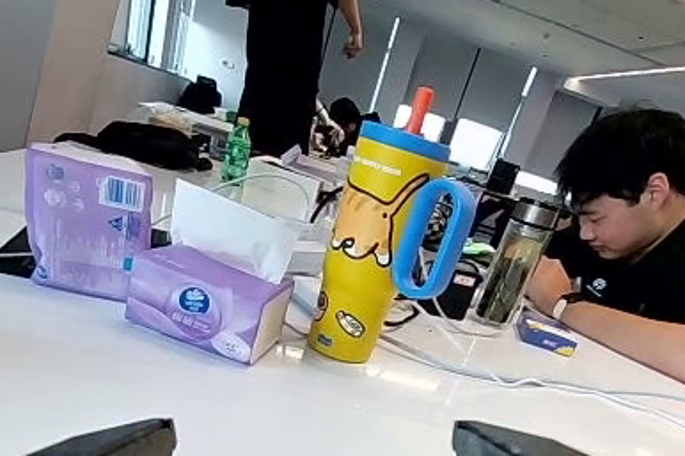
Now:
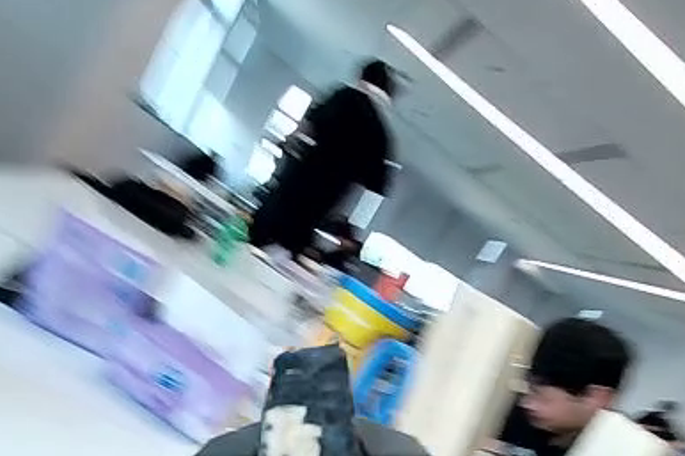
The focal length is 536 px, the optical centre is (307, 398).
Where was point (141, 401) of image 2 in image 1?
[173, 335]
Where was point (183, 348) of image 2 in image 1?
[201, 264]
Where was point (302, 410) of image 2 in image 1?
moved
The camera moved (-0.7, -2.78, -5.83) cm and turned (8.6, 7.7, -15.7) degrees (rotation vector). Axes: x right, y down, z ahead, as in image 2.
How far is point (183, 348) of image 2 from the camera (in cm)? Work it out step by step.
Match in image 1: (201, 264)
Lens distortion: small
Without the rotation = (201, 264) rotated by (-8.6, -7.7, 15.7) degrees = (159, 310)
Parallax in y = 310 - 348 = -38 px
Pixels from centre = 310 - 398 = -88 px
Depth = (focal length * move down - pixels from centre * move ahead) / parallax = (536 * (-2.78) - (-88) * (-5.83)) / (-38) = (-1490.08 - 513.04) / (-38) = -2003.12 / (-38) = 52.7 cm
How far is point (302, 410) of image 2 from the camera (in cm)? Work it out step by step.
Match in image 1: it moved, so can't triangulate
Depth by eye: about 7.5 cm
